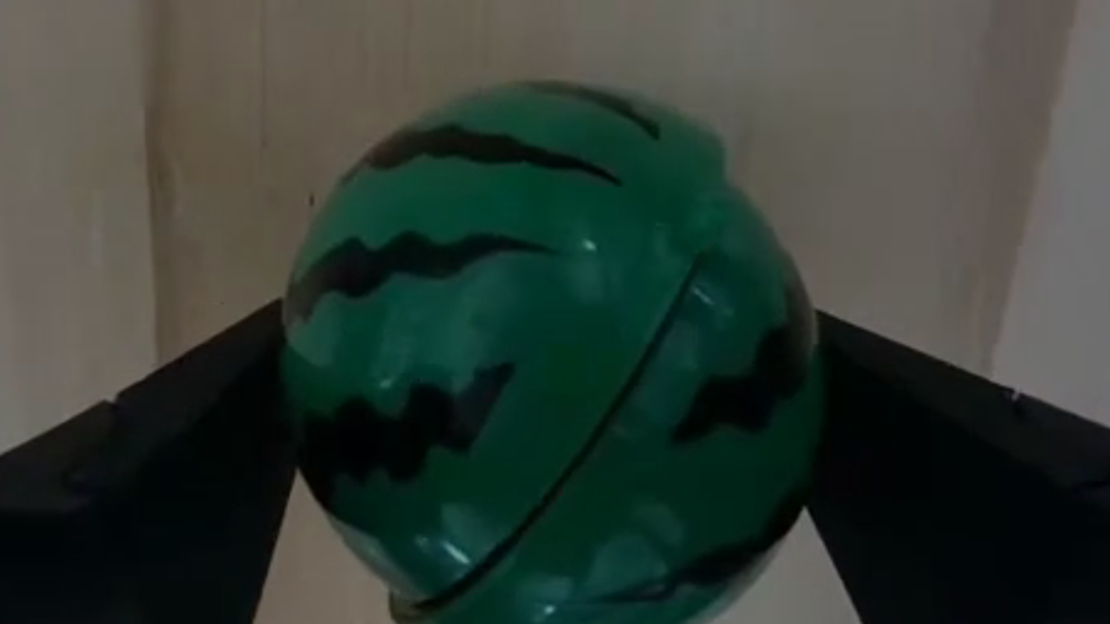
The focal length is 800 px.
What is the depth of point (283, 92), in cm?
12.0
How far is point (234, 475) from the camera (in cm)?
8.0
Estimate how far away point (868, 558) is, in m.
0.082
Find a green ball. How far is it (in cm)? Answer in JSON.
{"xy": [553, 379], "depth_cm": 7.2}
